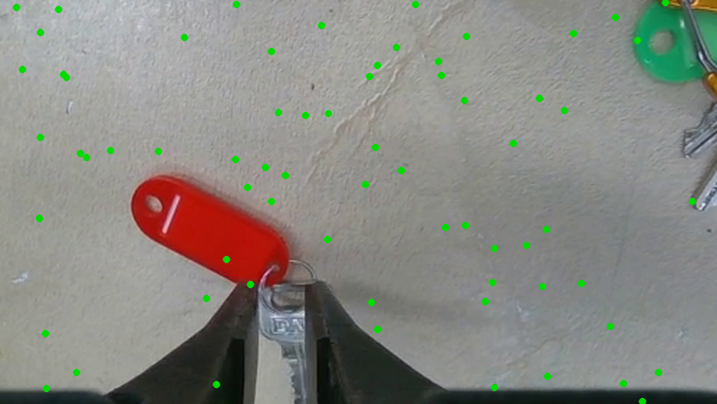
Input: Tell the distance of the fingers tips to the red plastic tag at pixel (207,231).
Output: 1.1 inches.
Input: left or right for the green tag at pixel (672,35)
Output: Right.
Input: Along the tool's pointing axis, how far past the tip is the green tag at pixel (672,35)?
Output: 1.6 inches.
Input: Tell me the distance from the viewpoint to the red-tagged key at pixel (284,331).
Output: 6.5 inches.
